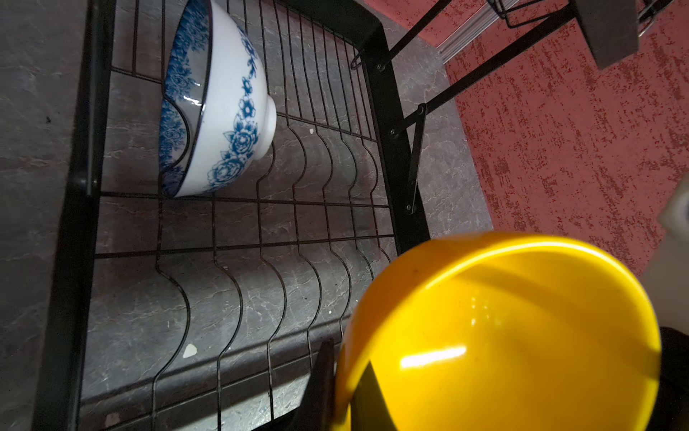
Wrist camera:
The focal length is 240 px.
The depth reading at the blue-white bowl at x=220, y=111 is 0.122 metres.
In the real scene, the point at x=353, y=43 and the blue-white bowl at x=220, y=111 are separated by 0.309 metres, point to point.
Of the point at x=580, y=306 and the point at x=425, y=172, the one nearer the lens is the point at x=580, y=306.
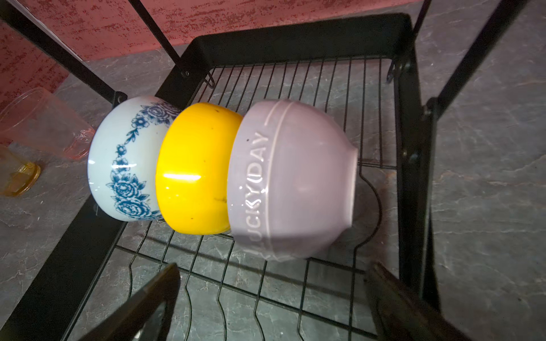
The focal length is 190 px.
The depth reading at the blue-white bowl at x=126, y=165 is 0.144 metres.
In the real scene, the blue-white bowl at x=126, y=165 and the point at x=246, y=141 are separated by 0.102 metres, point to point.
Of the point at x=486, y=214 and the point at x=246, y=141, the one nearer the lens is the point at x=246, y=141.
